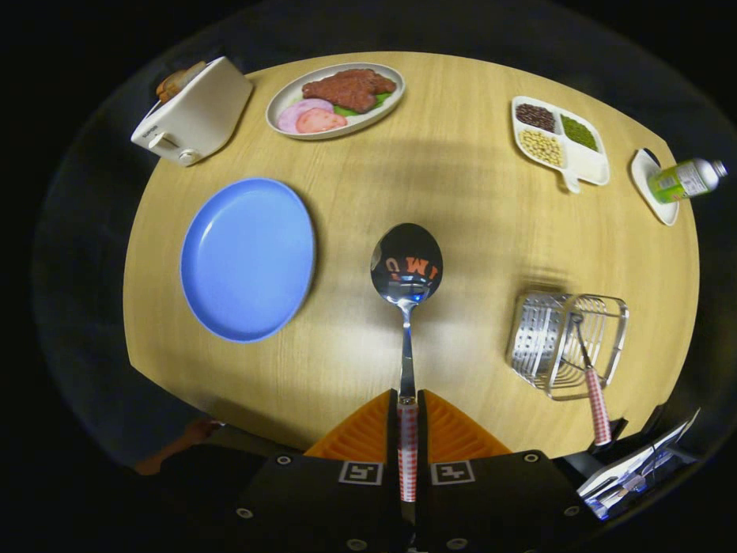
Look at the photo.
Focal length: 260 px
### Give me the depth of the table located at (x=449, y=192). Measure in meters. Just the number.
0.252

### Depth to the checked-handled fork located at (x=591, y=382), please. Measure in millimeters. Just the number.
109

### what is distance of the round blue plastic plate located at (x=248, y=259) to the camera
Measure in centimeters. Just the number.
28.4

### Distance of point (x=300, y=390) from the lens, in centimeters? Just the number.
27.2

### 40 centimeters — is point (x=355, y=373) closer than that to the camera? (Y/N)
Y

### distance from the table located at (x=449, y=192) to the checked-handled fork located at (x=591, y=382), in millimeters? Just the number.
240

